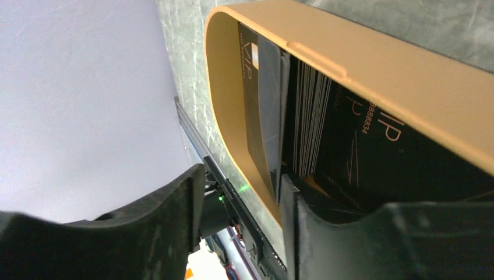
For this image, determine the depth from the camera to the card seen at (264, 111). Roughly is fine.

13 centimetres.

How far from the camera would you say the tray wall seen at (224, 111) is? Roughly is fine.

18 centimetres.

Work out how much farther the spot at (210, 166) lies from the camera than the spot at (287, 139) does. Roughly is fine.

32 centimetres.

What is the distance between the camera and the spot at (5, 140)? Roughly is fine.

45 centimetres.

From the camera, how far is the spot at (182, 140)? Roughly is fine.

68 centimetres.

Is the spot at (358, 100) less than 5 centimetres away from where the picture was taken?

Nope.

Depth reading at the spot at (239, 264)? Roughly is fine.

58 centimetres.

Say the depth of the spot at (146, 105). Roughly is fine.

56 centimetres.

